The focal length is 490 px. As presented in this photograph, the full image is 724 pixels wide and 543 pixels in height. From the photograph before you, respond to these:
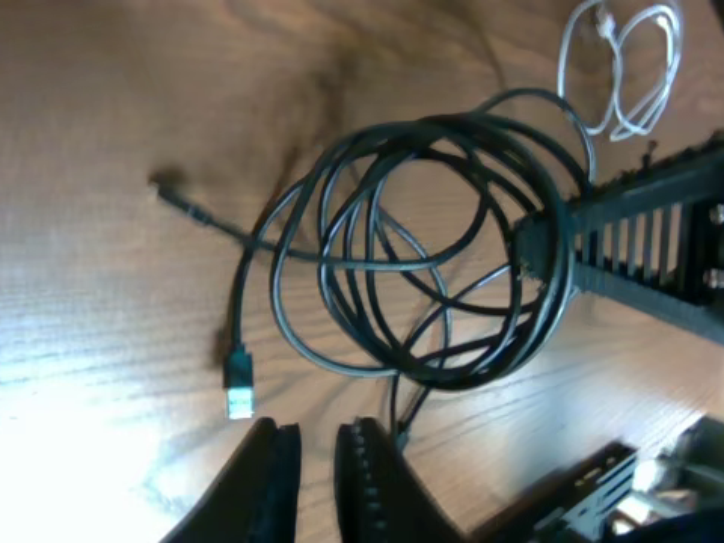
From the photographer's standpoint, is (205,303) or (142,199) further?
(205,303)

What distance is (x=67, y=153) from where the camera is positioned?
18.4cm

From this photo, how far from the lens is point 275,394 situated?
0.271 meters

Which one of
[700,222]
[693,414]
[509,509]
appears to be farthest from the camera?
[693,414]

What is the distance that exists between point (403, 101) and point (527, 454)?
1.143 ft

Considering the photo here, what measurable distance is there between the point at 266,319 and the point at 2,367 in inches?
4.75

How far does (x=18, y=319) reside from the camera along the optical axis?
18.3 centimetres

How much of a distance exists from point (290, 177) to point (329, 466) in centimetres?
18.2

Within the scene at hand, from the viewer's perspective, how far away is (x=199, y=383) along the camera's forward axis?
9.44 inches

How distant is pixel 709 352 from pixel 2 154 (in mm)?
923

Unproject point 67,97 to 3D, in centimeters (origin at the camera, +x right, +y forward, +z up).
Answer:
(-11.6, 18.1, 6.8)

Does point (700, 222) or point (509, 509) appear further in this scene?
point (509, 509)

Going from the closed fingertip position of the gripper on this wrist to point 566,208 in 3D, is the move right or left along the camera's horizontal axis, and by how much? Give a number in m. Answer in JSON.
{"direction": "right", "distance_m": 0.081}

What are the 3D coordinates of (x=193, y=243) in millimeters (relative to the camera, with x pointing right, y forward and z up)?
(-80, 225, 13)

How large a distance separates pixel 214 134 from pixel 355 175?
86mm

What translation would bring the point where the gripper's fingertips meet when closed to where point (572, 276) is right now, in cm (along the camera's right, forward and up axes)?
(8.4, 8.7, 3.2)

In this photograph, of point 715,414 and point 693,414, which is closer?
point 693,414

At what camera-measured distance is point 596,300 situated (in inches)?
20.03

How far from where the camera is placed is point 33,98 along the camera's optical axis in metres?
0.174

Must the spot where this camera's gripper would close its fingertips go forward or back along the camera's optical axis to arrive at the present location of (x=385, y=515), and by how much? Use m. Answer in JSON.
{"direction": "back", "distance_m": 0.033}

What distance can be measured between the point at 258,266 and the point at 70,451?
120 millimetres

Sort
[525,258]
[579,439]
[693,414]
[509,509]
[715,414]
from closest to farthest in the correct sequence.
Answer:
1. [525,258]
2. [509,509]
3. [579,439]
4. [693,414]
5. [715,414]

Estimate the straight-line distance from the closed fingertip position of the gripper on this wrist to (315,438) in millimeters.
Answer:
214

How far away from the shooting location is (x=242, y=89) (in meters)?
0.229

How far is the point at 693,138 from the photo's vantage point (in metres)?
0.598

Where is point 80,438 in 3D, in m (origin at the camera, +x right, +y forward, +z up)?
(-0.125, 0.206, -0.074)

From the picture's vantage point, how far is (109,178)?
0.644 feet
